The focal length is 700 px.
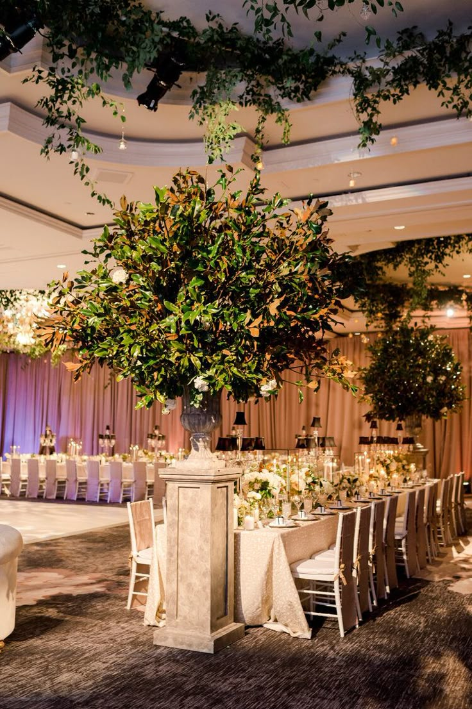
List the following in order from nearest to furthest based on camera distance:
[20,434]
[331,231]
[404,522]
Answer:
[404,522]
[331,231]
[20,434]

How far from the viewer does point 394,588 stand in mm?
6312

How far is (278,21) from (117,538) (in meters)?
6.37

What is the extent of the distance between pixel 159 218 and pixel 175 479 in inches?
65.0

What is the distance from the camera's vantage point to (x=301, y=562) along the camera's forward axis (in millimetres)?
5207

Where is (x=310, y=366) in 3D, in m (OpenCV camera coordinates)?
(0.47, 0.08, 4.44)

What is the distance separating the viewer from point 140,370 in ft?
13.7

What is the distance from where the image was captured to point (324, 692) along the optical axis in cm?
372

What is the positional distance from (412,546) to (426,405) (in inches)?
139

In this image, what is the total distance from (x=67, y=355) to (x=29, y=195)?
12.8 metres

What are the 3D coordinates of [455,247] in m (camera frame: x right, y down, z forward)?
(2.93, -1.43, 9.40)

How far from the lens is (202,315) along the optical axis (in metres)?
3.96

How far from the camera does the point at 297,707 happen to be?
350 cm

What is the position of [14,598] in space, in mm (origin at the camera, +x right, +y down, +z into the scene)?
(-1475, 1624, 4672)

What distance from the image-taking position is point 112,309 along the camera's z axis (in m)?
4.15

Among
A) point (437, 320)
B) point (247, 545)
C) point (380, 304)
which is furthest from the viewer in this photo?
point (437, 320)

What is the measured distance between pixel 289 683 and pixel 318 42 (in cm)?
473

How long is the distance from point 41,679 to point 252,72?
462 centimetres

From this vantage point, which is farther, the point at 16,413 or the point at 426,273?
the point at 16,413

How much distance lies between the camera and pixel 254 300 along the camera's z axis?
421 cm

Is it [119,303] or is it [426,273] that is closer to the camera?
[119,303]

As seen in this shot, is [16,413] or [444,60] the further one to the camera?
[16,413]

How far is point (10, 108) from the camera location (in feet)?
19.1
